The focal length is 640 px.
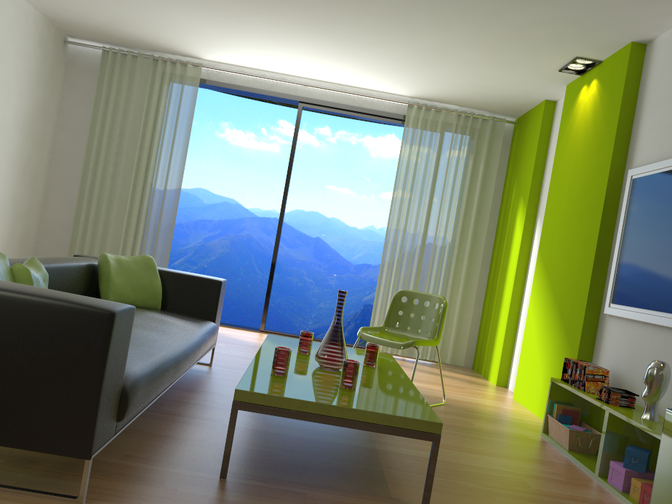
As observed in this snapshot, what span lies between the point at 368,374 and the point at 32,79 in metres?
4.55

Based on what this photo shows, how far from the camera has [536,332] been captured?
5.06m

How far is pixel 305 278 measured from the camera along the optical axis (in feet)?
42.3

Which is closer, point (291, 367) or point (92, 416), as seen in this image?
point (92, 416)

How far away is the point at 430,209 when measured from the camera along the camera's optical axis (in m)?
6.59

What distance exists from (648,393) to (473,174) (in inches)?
148

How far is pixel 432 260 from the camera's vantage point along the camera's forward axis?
6.56 meters

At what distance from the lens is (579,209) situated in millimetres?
4641

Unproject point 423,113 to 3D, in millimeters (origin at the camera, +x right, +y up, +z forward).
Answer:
(891, 1412, 6572)

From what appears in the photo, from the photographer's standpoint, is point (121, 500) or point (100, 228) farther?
point (100, 228)

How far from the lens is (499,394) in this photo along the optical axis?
5412mm

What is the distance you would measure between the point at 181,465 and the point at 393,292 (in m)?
4.24

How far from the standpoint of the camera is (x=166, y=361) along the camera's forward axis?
9.26 ft

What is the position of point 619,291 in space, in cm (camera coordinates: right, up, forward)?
(175, -24, 397)

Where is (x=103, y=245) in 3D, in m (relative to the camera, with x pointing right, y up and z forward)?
(-2.35, 0.07, 6.52)

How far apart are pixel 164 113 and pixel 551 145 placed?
3.77 meters

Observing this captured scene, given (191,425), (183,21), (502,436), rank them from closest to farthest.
(191,425), (502,436), (183,21)

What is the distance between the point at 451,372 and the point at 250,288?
23.6 ft

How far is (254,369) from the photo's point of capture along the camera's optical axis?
2.89 metres

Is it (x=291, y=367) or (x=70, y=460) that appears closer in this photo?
(x=70, y=460)

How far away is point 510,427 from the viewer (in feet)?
13.8

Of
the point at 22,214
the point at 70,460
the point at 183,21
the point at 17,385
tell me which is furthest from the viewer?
the point at 22,214

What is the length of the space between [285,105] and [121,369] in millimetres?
11131
